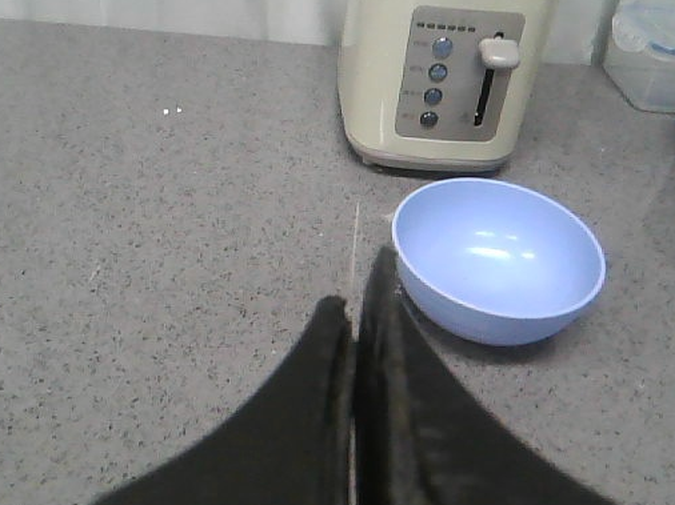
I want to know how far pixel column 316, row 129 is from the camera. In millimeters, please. 603 mm
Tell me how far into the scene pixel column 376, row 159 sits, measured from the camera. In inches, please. 21.3 in
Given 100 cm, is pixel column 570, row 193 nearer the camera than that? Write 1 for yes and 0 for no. 1
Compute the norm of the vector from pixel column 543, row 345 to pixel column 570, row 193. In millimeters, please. 187 mm
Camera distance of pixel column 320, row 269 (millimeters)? 459 mm
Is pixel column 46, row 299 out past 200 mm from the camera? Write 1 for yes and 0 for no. 1
